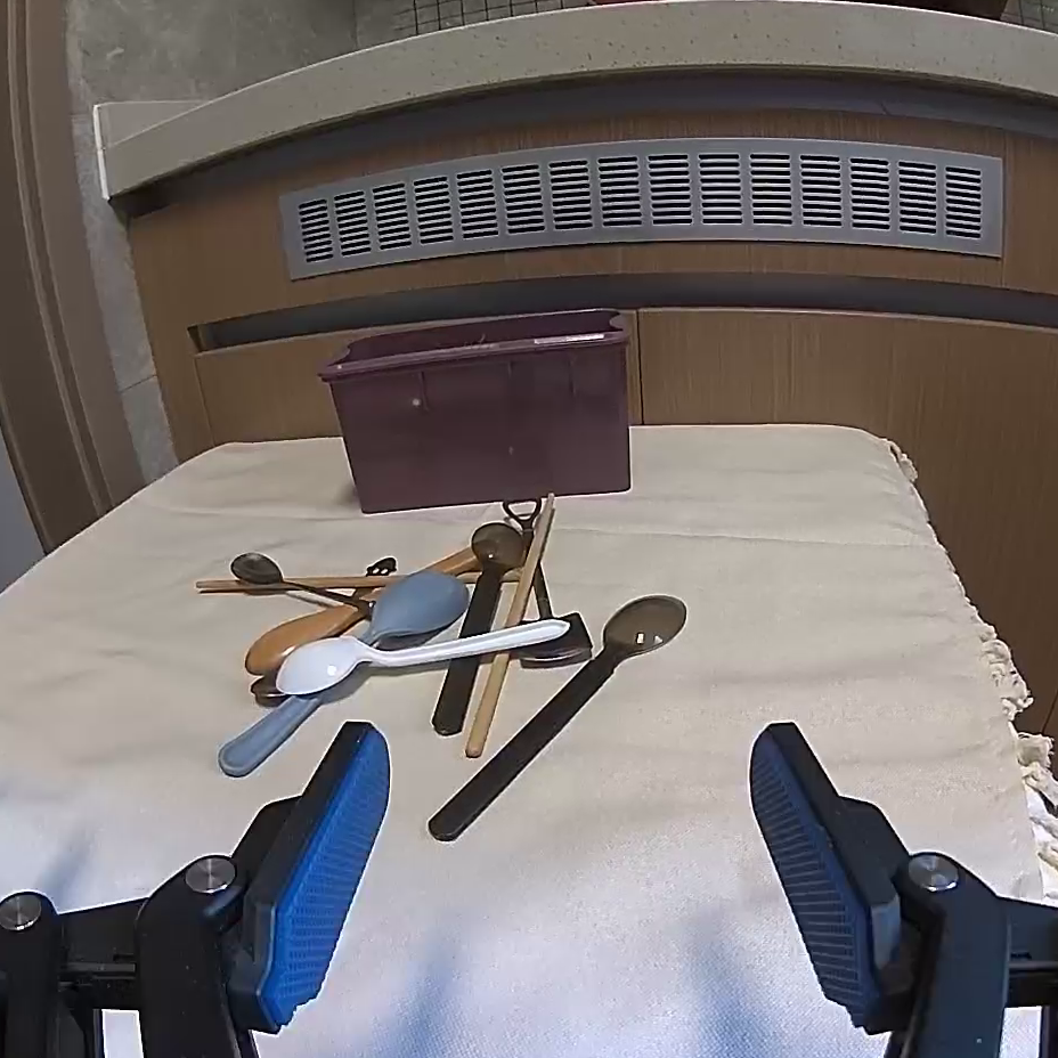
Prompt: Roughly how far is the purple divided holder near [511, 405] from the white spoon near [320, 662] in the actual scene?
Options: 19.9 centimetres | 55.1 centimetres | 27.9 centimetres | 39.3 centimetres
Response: 19.9 centimetres

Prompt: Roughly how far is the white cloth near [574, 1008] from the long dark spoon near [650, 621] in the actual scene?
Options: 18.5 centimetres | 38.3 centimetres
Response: 18.5 centimetres

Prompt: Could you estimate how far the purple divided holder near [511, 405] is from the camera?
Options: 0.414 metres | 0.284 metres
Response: 0.414 metres

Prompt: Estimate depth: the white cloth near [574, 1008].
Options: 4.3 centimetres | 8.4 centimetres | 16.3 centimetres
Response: 16.3 centimetres

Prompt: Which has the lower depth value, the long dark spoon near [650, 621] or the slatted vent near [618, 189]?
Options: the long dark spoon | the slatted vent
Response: the long dark spoon

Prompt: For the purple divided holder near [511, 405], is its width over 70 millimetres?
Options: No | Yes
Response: Yes

